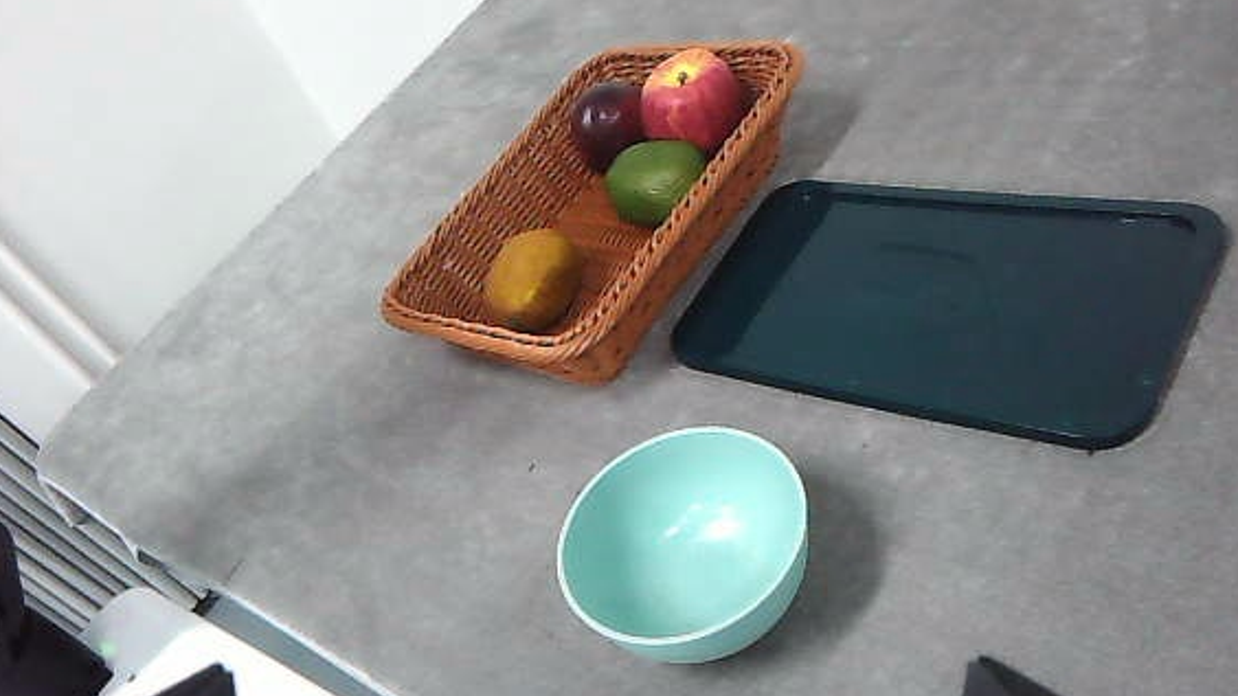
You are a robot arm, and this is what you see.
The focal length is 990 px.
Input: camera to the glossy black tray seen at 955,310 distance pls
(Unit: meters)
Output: 0.540
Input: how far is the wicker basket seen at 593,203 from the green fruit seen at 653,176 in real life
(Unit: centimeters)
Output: 10.0
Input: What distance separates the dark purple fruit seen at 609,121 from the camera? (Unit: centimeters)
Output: 69.2
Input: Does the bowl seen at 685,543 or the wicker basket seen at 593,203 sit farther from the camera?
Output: wicker basket
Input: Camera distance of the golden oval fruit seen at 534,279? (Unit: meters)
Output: 0.622
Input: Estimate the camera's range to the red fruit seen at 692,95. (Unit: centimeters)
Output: 64.8
